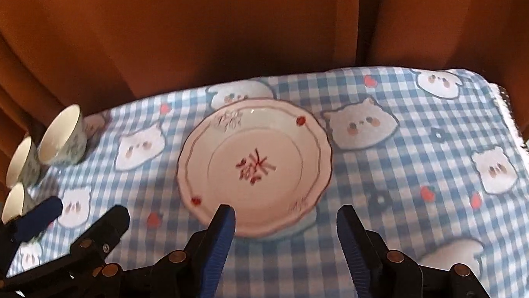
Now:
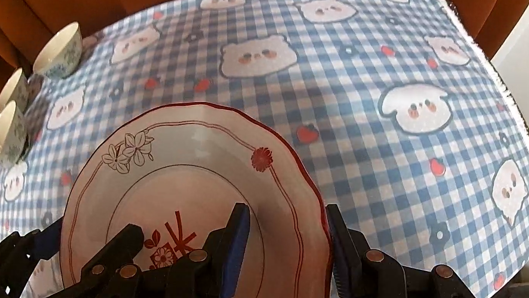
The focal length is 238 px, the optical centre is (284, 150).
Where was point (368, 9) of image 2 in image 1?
[412, 118]
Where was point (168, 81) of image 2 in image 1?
[171, 222]
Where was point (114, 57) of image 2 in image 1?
[118, 161]
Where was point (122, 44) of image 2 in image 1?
[126, 143]
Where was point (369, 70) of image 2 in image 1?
[400, 231]
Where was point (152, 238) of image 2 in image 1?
out of view
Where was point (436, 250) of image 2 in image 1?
out of view
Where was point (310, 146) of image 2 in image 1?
out of view
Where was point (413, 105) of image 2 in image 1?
hidden
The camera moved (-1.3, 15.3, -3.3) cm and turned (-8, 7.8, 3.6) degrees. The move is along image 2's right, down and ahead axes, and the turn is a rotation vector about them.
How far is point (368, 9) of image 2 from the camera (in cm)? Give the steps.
In image 1: (412, 118)
Lens distortion: too large to triangulate
Estimated depth ~ 35.5 cm
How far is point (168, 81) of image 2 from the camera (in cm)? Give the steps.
In image 1: (171, 222)
Lens distortion: too large to triangulate
Estimated depth ~ 27.7 cm
